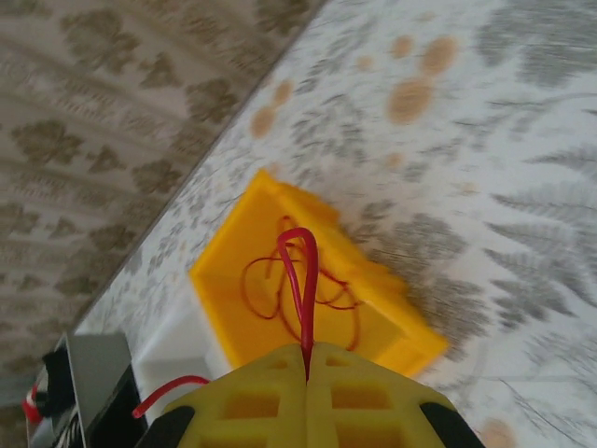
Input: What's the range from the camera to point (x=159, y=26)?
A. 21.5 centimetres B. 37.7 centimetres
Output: B.
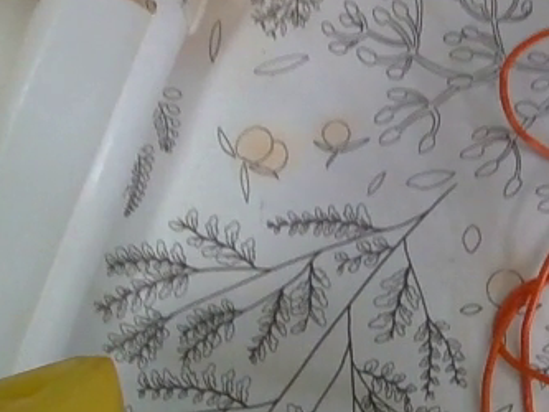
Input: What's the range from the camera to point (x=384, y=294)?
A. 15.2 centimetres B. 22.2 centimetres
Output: A.
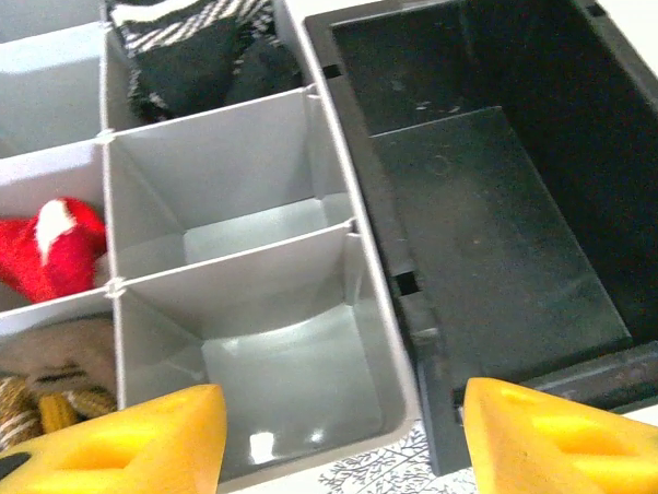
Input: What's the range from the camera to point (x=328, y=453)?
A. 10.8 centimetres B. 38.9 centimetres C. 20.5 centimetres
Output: A.
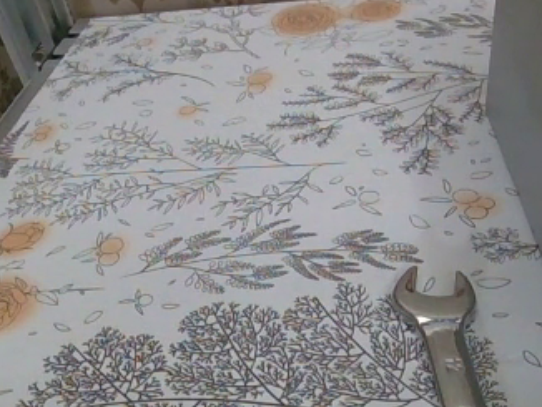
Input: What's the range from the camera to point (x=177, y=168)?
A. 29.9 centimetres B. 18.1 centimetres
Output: A.
